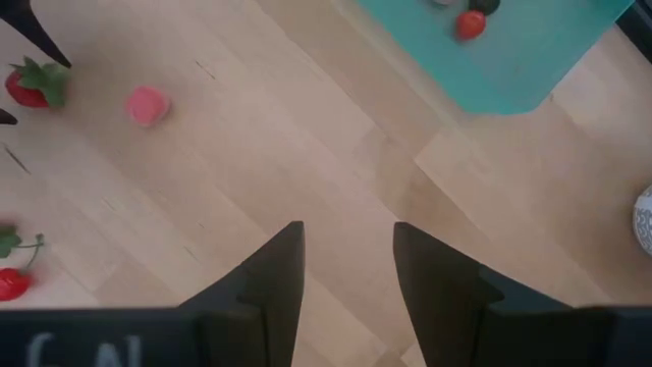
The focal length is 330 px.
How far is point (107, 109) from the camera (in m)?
0.283
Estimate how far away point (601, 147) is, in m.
0.324
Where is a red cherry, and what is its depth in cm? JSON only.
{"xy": [472, 20], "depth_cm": 29.1}
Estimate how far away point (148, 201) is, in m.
0.288
